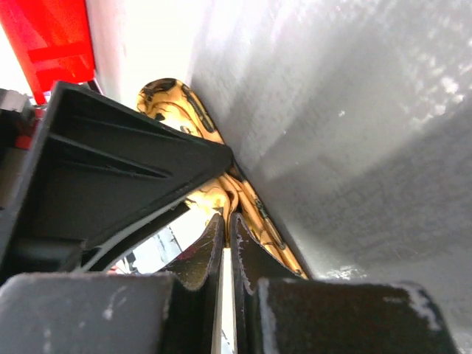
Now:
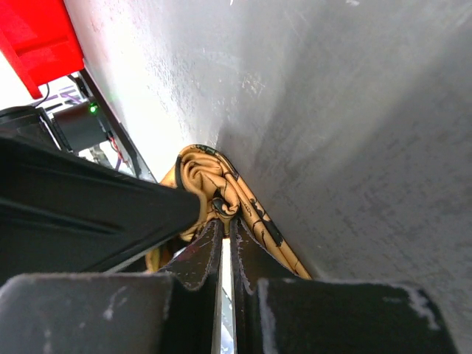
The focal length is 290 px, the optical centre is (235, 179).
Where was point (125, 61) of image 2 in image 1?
hidden
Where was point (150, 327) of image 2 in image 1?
on the gripper
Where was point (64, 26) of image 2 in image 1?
[83, 38]
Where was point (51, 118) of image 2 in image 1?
hidden
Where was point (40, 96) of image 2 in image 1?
[45, 102]
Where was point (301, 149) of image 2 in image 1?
[382, 251]
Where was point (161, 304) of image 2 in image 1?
on the gripper
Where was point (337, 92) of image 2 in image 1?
[447, 228]
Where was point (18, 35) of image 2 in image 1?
[35, 43]
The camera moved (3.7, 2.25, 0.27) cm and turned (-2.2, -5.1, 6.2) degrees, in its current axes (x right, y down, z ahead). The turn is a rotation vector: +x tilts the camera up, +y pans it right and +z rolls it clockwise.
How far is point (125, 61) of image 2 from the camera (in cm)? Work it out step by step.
Match in image 1: hidden, so can't triangulate
Estimated depth ≈ 20.5 cm
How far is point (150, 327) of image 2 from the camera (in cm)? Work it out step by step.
Match in image 1: it moves with the camera, so can't triangulate
Estimated depth ≈ 3.0 cm
